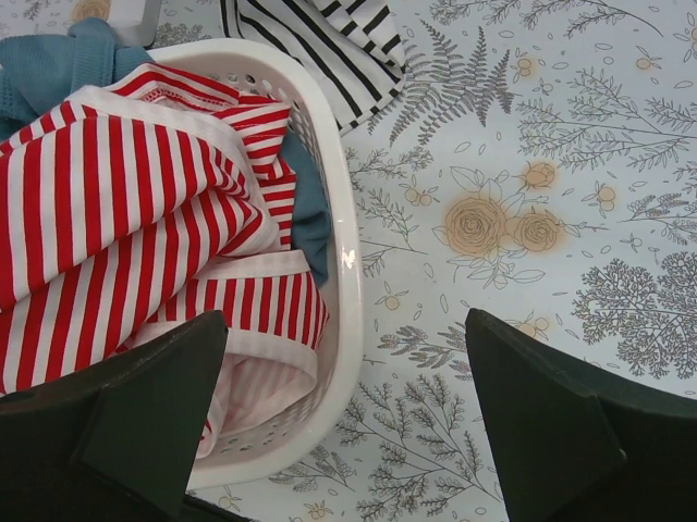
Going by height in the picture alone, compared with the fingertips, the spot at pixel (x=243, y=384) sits lower.
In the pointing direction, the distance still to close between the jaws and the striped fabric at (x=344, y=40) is 24 cm.
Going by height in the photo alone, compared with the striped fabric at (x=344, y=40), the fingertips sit lower.
